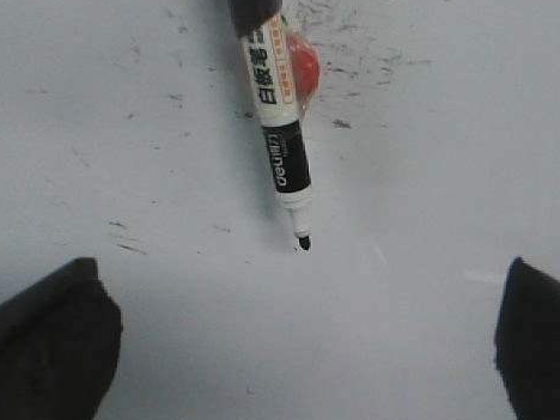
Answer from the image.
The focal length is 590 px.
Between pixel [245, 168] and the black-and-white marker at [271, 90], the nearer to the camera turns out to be the black-and-white marker at [271, 90].
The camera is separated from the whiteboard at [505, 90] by 0.230 m.
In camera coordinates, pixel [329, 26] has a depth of 0.224 m.
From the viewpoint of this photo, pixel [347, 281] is 0.283 m away.
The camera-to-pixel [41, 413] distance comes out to 0.084 m.
